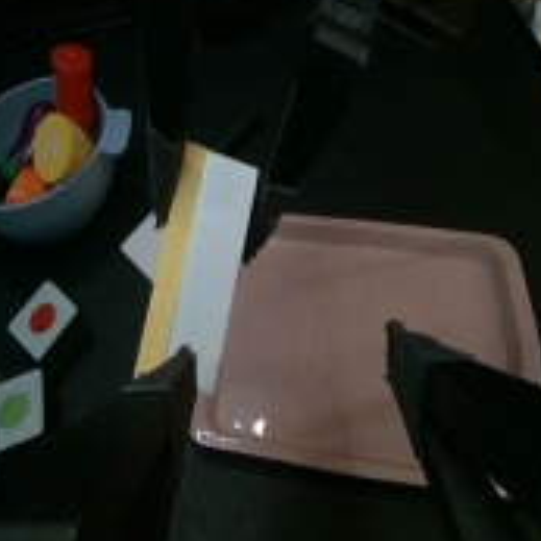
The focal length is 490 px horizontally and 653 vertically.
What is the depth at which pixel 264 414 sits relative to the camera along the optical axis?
319 millimetres

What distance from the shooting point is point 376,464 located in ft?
0.957

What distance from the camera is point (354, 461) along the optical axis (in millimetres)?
292

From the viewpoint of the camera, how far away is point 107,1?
54.1cm

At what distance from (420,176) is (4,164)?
1.132 ft

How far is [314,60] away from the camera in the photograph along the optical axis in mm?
135

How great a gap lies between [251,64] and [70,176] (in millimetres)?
209

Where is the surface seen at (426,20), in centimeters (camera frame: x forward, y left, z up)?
(14.2, -4.6, 5.5)

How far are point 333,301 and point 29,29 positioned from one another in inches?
15.94

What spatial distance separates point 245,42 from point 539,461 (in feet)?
1.642

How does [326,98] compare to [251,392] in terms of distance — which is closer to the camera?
[326,98]

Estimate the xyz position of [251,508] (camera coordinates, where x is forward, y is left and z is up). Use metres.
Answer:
(0.291, 0.011, -0.107)

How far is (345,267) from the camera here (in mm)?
372

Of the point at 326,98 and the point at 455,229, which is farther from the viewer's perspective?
the point at 455,229

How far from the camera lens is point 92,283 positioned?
1.228ft

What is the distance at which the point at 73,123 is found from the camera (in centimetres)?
36.9

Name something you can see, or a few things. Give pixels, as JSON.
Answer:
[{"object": "pale pink squarish plate", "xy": [383, 348]}]

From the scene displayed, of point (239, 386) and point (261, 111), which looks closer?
point (239, 386)
